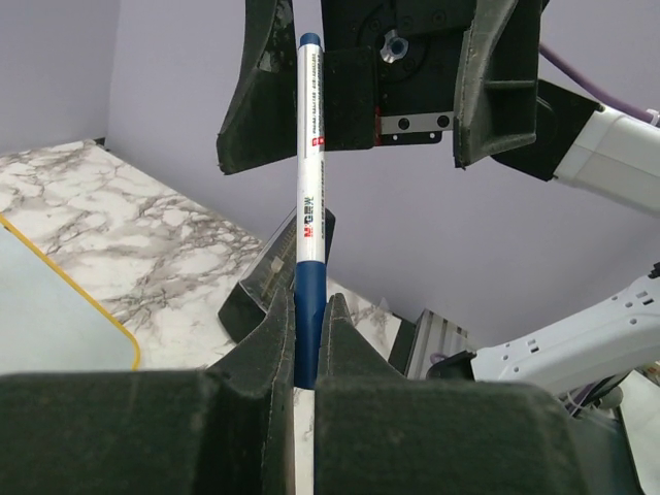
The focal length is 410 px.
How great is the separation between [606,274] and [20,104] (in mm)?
984

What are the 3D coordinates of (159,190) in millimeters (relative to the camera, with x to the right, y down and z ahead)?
(-326, -117, 755)

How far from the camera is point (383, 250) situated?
74.2 centimetres

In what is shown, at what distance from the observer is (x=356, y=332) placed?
106 millimetres

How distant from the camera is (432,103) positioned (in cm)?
20.4

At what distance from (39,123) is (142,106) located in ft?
0.579

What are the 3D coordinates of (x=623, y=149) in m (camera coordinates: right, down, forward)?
(0.199, -0.071, 0.273)

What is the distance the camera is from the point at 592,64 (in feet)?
1.732

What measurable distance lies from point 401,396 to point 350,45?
0.706 ft

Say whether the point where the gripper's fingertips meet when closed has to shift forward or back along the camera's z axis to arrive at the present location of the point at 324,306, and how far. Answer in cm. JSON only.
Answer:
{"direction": "back", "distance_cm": 1.8}

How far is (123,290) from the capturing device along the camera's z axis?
53.1 centimetres

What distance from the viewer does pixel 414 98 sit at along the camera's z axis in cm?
20.8

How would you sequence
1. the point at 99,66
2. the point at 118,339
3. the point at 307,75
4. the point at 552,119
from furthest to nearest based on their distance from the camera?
the point at 99,66, the point at 118,339, the point at 552,119, the point at 307,75

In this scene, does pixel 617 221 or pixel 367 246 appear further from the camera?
pixel 367 246

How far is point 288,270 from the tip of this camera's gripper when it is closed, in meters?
0.345

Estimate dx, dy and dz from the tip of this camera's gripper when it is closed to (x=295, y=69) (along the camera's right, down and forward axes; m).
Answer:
(-0.012, -0.111, 0.054)

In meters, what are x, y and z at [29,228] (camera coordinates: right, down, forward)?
(-0.420, -0.033, 0.553)

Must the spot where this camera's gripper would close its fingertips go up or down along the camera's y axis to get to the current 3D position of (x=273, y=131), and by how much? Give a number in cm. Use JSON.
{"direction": "up", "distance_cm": 7.5}

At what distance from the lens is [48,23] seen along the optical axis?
0.628m

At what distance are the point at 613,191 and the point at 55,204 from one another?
2.319 ft

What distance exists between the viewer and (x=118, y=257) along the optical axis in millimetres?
574

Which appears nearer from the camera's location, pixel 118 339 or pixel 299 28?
pixel 118 339

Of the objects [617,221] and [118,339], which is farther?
[617,221]

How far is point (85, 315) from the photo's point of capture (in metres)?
0.395

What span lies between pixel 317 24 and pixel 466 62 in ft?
1.891

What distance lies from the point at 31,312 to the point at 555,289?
71.0cm

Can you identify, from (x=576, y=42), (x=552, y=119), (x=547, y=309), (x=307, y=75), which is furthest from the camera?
(x=547, y=309)
